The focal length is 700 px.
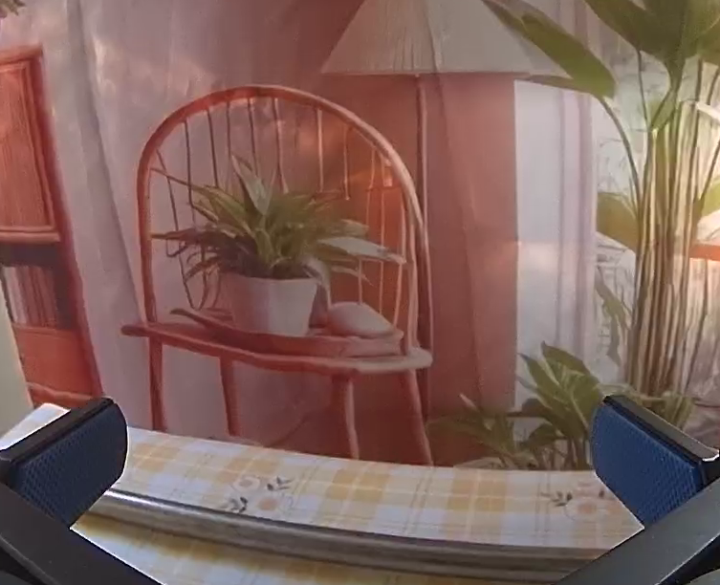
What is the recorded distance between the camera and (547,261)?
82.3cm

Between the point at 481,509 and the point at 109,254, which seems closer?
the point at 481,509

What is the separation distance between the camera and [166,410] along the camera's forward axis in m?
1.097

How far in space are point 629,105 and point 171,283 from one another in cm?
65.7

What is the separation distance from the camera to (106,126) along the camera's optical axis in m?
0.935

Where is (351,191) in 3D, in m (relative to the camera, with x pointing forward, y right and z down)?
(0.865, -0.011, -0.122)

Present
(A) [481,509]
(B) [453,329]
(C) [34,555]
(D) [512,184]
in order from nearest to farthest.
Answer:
(C) [34,555]
(A) [481,509]
(D) [512,184]
(B) [453,329]

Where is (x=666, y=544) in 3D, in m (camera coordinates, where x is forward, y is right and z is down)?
(0.069, 0.033, 0.028)

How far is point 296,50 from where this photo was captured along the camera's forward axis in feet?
2.671

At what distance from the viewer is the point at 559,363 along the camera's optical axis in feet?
2.843

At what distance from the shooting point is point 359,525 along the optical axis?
568 millimetres

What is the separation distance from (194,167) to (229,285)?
0.550ft

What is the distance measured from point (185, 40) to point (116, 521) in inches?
23.18

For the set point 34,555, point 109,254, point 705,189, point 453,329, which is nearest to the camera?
point 34,555

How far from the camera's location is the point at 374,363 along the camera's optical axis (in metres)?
0.947

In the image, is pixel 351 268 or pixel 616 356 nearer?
pixel 616 356

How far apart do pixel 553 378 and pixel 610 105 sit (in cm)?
34.5

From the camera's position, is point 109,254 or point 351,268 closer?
point 351,268

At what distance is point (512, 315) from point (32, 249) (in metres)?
0.741

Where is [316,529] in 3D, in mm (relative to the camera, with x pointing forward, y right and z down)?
(524, -32, 180)

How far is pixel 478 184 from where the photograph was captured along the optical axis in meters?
0.815

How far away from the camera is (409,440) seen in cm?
97.3

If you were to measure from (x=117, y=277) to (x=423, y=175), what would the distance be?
49.3 centimetres
